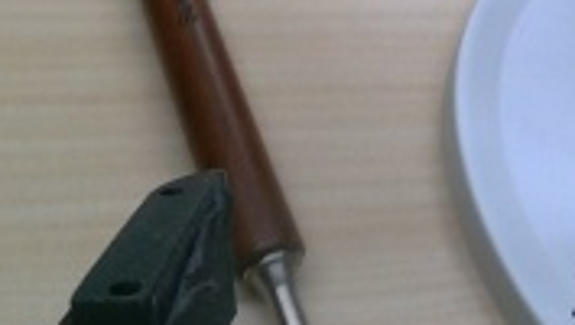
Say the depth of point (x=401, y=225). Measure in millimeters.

It's 176 mm away.

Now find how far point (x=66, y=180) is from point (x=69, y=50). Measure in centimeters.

They're about 4.1 cm apart.

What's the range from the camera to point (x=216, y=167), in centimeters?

The camera is 16.6 cm from point (x=216, y=167).

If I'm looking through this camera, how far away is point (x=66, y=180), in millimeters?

Approximately 179 mm.

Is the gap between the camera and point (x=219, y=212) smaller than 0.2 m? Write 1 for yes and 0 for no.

1

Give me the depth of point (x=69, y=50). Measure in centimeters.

That's 20.0 cm.

